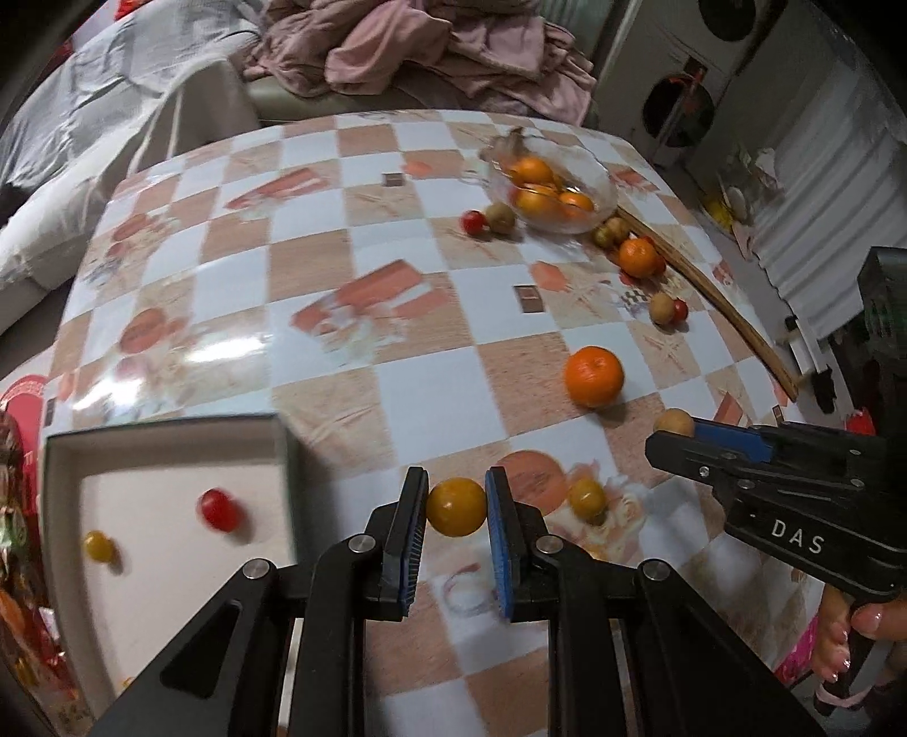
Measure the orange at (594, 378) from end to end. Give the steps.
Real size ≈ 3.7 cm
Edges: (584, 347), (603, 405)
Size in the image = √((603 − 584)² + (405 − 347)²) = 61 px
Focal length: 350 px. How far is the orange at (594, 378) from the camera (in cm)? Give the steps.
Depth = focal length × real size / size in the image = 350 × 3.7 / 61 = 21.2 cm
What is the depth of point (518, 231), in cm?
27.7
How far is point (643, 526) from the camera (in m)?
0.192
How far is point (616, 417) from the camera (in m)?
0.221
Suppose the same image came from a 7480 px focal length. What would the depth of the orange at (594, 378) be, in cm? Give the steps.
Depth = focal length × real size / size in the image = 7480 × 3.7 / 61 = 453.7 cm
